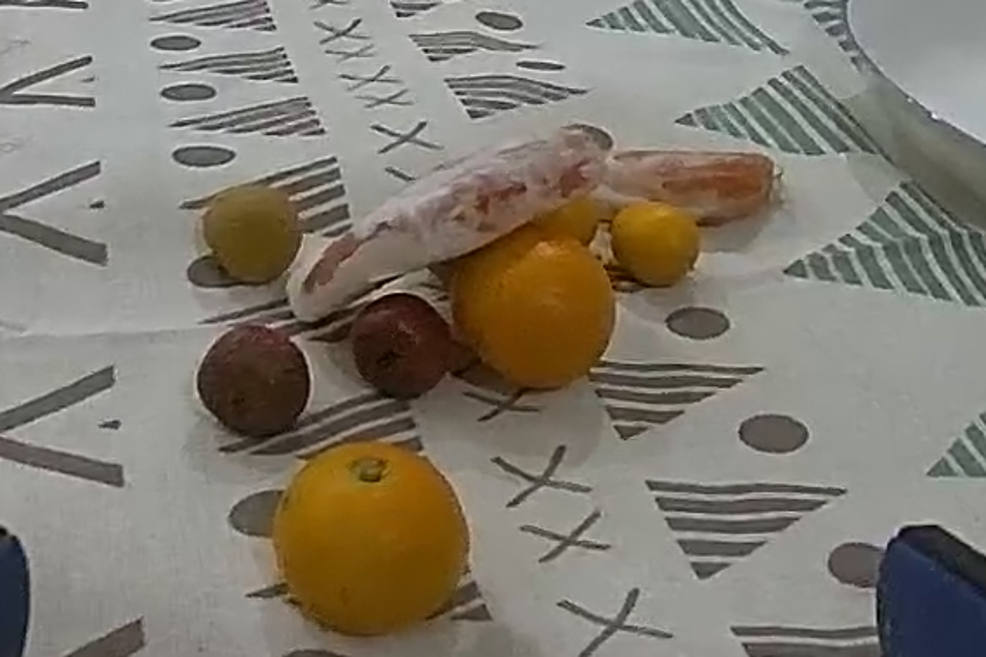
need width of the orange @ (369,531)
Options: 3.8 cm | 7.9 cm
3.8 cm
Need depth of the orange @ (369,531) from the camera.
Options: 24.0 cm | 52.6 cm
24.0 cm
